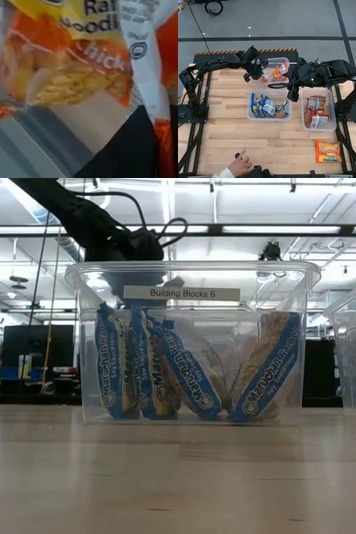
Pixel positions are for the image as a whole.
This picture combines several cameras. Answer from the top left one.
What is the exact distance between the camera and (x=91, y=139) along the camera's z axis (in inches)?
10.82

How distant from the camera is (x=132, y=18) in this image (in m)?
0.10

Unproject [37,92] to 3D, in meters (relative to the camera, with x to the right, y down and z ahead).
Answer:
(-0.026, 0.002, 0.196)

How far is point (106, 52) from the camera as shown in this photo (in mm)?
191

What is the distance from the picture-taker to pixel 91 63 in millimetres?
194

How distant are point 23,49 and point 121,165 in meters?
0.14

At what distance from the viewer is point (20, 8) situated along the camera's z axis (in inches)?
7.29

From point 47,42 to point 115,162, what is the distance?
0.13m

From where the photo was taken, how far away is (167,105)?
0.292ft

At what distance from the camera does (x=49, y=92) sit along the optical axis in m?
0.20

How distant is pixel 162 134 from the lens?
0.08 metres

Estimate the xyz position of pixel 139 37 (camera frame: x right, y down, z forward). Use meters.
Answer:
(0.013, -0.014, 0.096)

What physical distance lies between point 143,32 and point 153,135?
2.9 centimetres

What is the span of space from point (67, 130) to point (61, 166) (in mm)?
30

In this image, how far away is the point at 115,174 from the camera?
0.215 feet

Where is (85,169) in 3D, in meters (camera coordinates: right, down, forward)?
(0.000, 0.014, 0.068)
